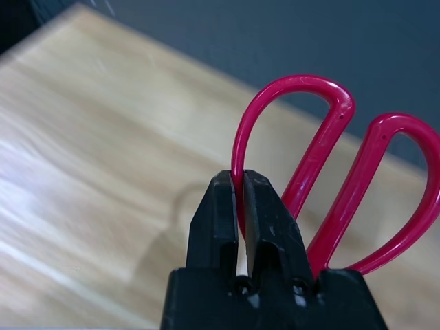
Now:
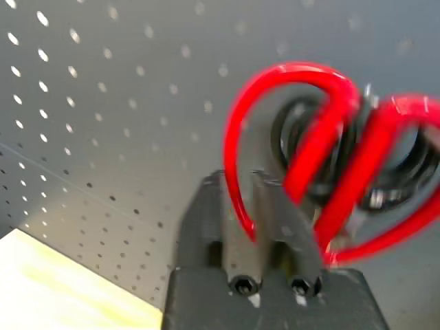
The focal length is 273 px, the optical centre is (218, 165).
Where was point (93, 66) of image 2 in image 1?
out of view
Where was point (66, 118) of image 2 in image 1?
out of view
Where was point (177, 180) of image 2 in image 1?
out of view
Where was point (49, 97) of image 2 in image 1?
out of view
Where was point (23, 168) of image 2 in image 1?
out of view
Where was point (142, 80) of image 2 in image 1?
out of view
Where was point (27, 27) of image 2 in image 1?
out of view
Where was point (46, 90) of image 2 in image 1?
out of view
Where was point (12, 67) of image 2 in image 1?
out of view
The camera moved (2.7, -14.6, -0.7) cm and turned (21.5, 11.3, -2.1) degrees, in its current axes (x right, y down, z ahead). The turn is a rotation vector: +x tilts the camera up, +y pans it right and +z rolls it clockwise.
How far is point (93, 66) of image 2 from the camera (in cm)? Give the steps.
In image 1: out of view, so can't triangulate
Depth ~ 16.7 cm
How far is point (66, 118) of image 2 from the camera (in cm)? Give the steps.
In image 1: out of view, so can't triangulate
Depth ~ 19.5 cm
